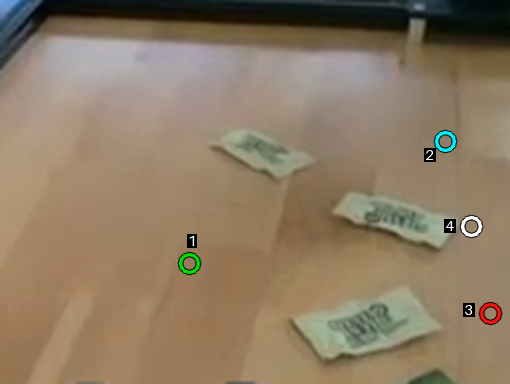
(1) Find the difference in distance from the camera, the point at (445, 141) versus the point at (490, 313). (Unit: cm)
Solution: From the camera, the point at (445, 141) is more distant than the point at (490, 313) by 14.6 cm.
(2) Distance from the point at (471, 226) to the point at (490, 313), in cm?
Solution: The real-world distance between the point at (490, 313) and the point at (471, 226) is approximately 7.5 cm.
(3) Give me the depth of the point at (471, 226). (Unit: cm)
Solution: In camera coordinates, the point at (471, 226) has a depth of 50.1 cm.
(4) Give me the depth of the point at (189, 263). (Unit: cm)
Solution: The point at (189, 263) appears at a camera distance of 46.1 cm.
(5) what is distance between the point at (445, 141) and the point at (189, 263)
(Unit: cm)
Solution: A string stretched from the point at (445, 141) to the point at (189, 263) would measure 20.5 cm.
